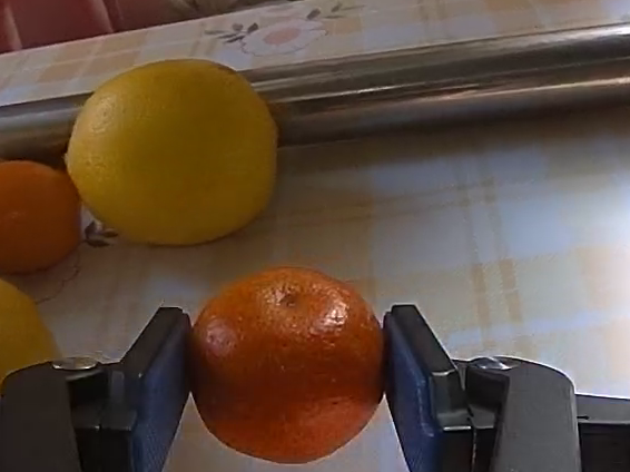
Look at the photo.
Input: How much is the width of the lemon at column 173, row 144? Tell me briefly.
Output: Looks like 62 mm.
